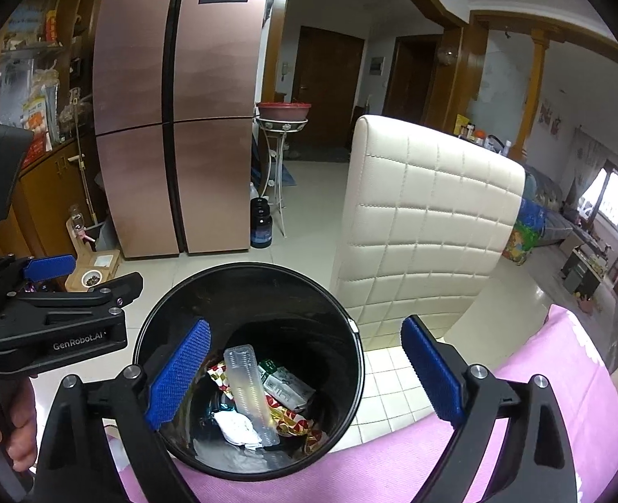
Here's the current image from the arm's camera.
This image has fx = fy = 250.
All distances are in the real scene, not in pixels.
range point (x=134, y=117) to point (x=418, y=157) - 119.1 cm
point (x=286, y=262) depth (from camera) - 149.4 cm
camera proximity point (x=436, y=291) vs point (x=334, y=248) - point (x=436, y=291)
spatial distance point (x=334, y=248) to point (x=417, y=273) - 123.9 cm
point (x=417, y=273) camera distance - 43.2 cm
depth separation point (x=394, y=415) to point (x=134, y=117) - 39.7 cm
point (x=418, y=157) camera distance - 31.6 cm
